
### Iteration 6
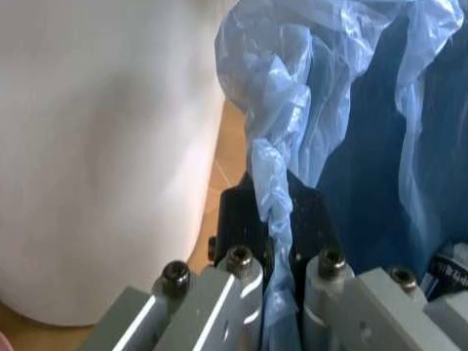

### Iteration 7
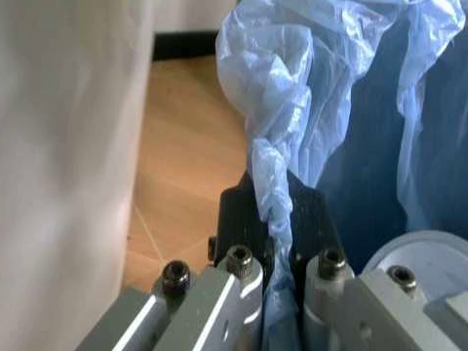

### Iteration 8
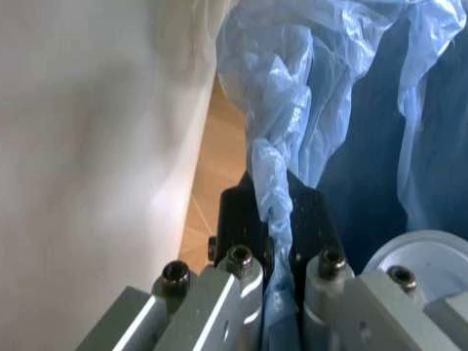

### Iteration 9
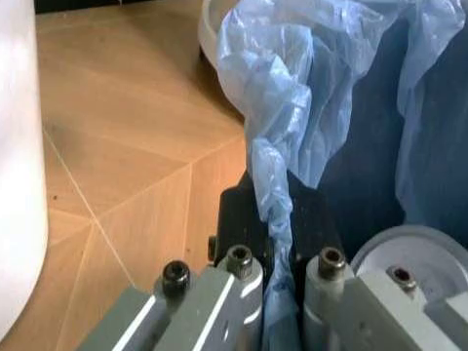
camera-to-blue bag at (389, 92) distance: 171 millimetres
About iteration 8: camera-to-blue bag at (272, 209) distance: 108 millimetres
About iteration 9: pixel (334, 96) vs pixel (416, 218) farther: pixel (416, 218)
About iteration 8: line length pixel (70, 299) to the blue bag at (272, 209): 319 millimetres
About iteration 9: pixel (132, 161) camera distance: 600 millimetres
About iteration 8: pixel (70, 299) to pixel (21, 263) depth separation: 45 millimetres
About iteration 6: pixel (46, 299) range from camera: 377 millimetres
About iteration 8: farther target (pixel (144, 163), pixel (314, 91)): pixel (144, 163)
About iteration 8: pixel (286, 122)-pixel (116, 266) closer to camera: pixel (286, 122)
